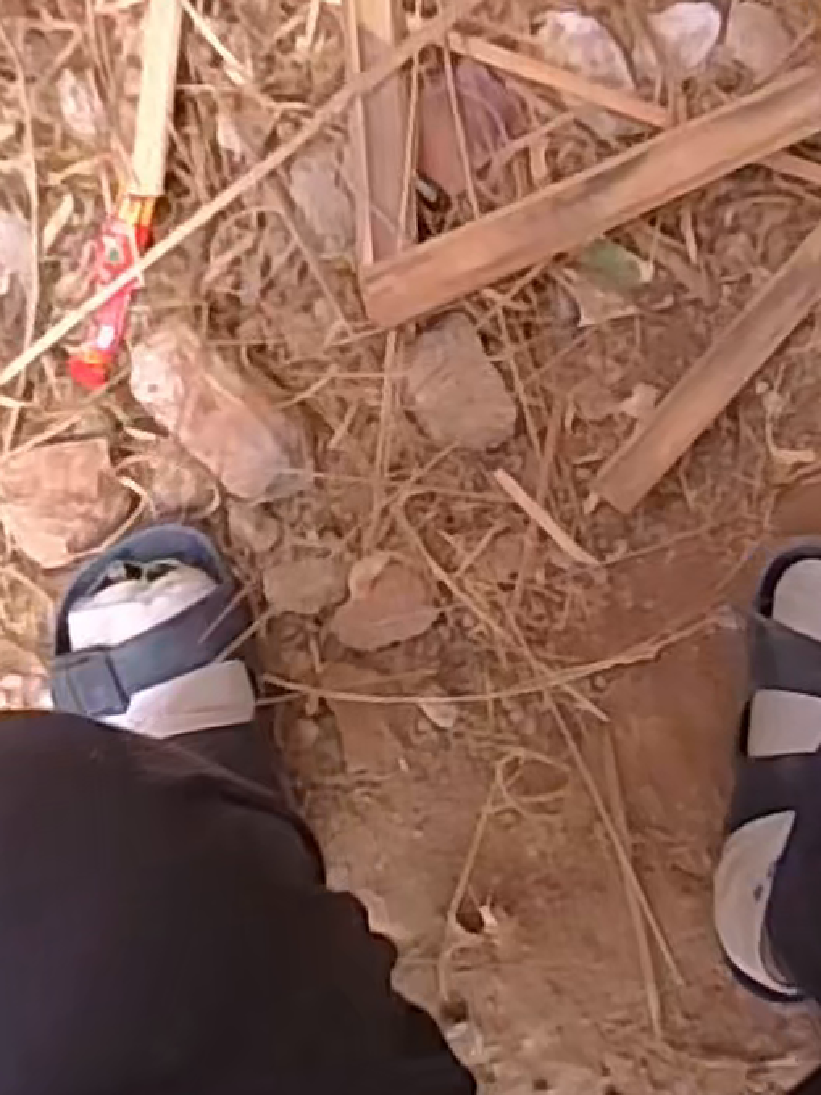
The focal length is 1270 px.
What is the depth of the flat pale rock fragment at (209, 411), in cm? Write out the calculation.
Edges: (144, 334), (298, 490)
Actual size ≈ 11.6 cm
Size in pixels = √((298 - 144)² + (490 - 334)²) = 219 px
Distance from the camera = focal length × actual size / size in pixels = 1270 × 11.6 / 219 = 67.3 cm
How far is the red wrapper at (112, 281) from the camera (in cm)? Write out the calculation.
Edges: (133, 194), (85, 390)
Actual size ≈ 10.9 cm
Size in pixels = √((133 - 85)² + (390 - 194)²) = 202 px
Distance from the camera = focal length × actual size / size in pixels = 1270 × 10.9 / 202 = 68.5 cm
